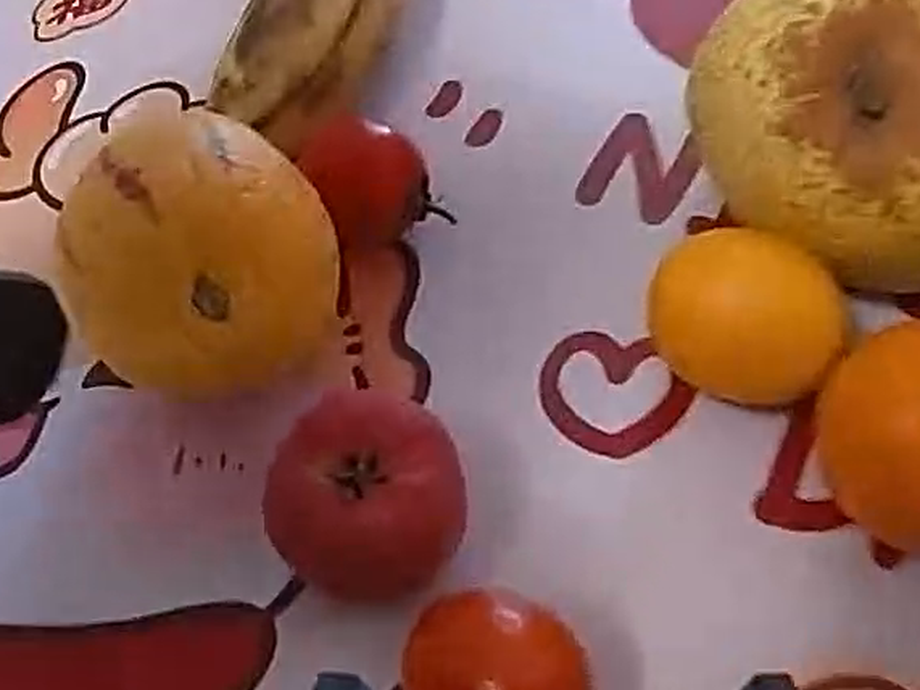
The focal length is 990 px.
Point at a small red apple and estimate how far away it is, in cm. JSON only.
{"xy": [366, 495], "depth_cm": 15.0}
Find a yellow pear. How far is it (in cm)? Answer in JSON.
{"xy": [862, 124], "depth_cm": 16.1}
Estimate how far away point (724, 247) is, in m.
0.172
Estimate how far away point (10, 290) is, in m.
0.102
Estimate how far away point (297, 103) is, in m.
0.202
